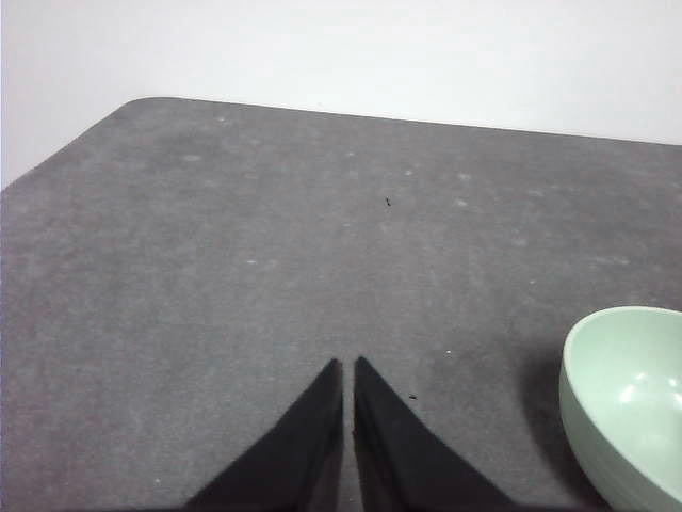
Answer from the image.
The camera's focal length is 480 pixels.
Work out how far the gripper fingertips are from the bowl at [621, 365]. Report lengths in millimeters. Reply in plain English.
Answer: The gap from the gripper tips to the bowl is around 215 mm.
